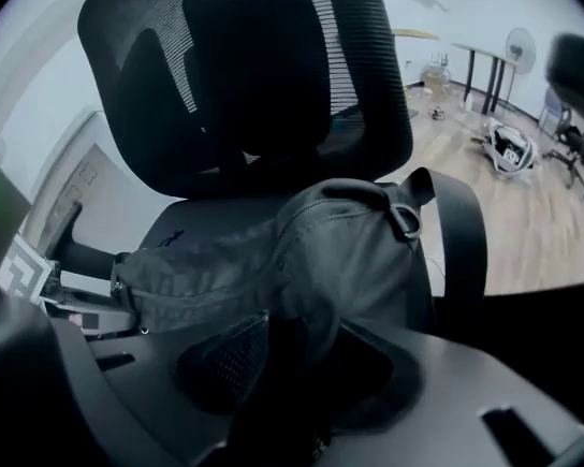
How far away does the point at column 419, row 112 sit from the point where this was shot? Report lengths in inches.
Around 38.6 inches.

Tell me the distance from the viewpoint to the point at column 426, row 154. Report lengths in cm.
Around 72.8 centimetres.

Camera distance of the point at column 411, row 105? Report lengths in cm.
Around 106.5 centimetres.

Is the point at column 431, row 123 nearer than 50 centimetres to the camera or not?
No.

